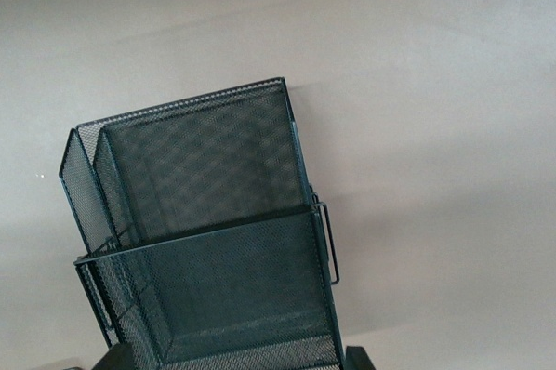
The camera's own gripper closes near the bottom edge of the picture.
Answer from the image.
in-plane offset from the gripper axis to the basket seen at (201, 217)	left by 7.6cm, up by 2.9cm
